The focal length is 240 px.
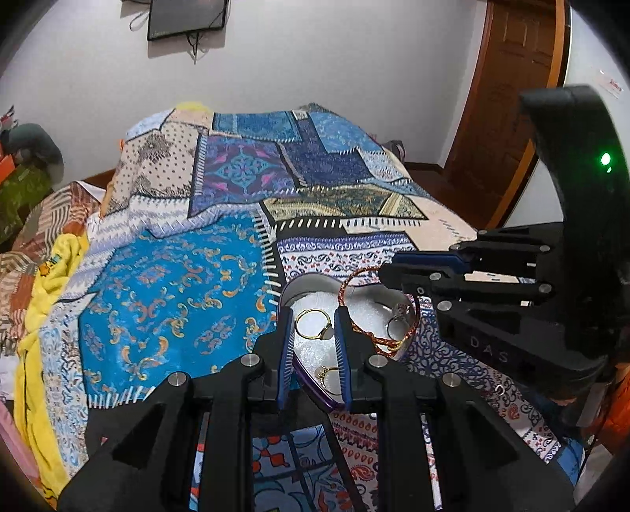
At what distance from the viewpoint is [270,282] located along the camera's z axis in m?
0.205

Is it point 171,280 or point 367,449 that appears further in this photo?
point 171,280

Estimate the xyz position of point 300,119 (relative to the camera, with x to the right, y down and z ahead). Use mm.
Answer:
(-47, -409, 658)

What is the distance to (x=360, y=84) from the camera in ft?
4.094

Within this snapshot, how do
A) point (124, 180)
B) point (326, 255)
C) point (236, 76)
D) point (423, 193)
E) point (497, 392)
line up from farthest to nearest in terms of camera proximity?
point (236, 76), point (423, 193), point (124, 180), point (326, 255), point (497, 392)

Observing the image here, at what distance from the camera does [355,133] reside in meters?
0.665

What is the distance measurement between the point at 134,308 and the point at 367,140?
2.351 ft

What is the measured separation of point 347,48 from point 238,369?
1.590m

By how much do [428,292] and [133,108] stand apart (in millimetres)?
1485

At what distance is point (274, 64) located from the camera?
3.293 feet

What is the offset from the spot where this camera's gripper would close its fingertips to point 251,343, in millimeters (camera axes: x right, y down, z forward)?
(-47, 31, 34)

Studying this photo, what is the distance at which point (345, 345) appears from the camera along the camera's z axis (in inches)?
3.51

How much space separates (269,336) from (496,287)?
10.2cm

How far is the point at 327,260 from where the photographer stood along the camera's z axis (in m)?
0.235

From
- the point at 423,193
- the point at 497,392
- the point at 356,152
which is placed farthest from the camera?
the point at 356,152

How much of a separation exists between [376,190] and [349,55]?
125.5 centimetres

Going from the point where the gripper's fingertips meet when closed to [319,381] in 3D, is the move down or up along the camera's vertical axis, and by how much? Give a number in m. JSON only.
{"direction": "down", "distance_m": 0.045}

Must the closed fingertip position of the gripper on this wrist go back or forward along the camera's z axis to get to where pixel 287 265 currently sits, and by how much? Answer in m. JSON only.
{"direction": "forward", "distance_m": 0.089}

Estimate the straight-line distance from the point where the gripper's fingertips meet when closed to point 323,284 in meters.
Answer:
0.056

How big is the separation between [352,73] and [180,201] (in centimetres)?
137.5

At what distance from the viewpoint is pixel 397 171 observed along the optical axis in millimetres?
585

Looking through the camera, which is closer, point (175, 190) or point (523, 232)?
point (523, 232)

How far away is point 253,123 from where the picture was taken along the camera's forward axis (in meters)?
0.633

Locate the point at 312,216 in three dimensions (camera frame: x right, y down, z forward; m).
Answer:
(-0.004, -0.044, 0.282)

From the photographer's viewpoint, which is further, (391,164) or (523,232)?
(391,164)

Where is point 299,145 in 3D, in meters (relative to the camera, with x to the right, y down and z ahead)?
(-0.045, -0.292, 0.605)

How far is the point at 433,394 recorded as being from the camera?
0.062 meters
